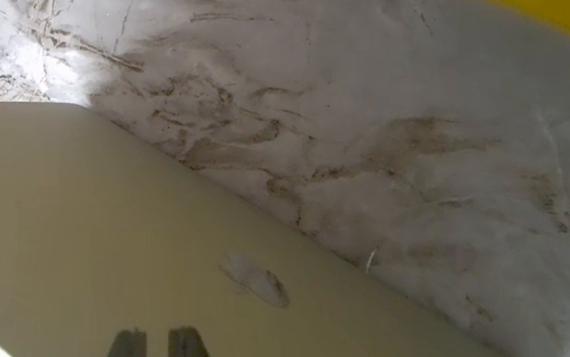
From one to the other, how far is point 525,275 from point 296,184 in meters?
0.124

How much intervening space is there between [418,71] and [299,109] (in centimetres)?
6.8

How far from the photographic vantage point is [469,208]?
300 millimetres

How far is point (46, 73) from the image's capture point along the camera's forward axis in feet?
0.999

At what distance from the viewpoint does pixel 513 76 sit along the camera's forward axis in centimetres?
28.7

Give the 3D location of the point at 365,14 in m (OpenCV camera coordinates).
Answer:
(0.046, -0.092, 0.286)

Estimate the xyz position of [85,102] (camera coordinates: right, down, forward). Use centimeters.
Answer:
(-14.1, -4.8, 30.5)

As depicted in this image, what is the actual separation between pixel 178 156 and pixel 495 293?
19.1 centimetres

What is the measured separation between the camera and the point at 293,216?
12.10 inches

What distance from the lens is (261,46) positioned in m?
0.293

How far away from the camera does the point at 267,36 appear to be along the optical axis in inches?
11.48

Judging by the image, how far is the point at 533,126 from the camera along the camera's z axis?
0.955 feet

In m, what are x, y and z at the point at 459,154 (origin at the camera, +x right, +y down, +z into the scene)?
(0.092, -0.016, 0.295)

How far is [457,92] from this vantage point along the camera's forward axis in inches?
11.42

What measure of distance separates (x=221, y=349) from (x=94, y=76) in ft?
0.772

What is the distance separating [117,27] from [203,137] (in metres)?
0.094

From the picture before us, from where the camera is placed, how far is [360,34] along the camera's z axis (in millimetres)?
288
